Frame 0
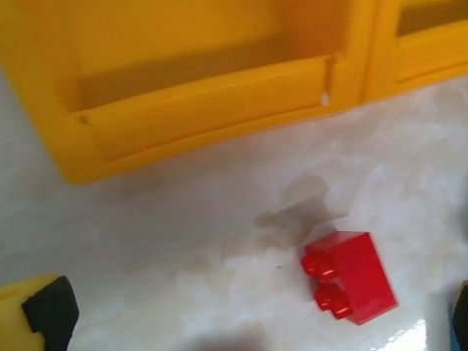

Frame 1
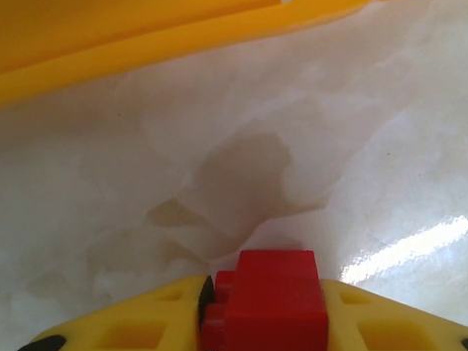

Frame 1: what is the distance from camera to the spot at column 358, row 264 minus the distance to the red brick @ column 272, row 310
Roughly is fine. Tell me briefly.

Looks like 3 centimeters.

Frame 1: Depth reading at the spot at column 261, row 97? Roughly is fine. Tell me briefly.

Estimated at 10 centimeters.

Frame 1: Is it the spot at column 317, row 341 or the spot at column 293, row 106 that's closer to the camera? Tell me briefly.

It's the spot at column 317, row 341.

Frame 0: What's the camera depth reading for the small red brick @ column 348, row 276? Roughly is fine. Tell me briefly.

Looks like 15 centimeters.

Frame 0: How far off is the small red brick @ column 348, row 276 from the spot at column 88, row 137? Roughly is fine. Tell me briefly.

Estimated: 11 centimeters.

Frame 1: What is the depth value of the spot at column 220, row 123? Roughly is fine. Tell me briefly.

10 centimeters.

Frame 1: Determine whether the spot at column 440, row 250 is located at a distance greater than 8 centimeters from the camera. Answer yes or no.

Yes

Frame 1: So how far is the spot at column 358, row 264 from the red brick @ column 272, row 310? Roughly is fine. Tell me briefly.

The distance is about 4 centimeters.

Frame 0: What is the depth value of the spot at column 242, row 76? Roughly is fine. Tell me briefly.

Somewhere near 14 centimeters.

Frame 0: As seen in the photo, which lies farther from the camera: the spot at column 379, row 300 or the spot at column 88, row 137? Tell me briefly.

The farther one is the spot at column 379, row 300.

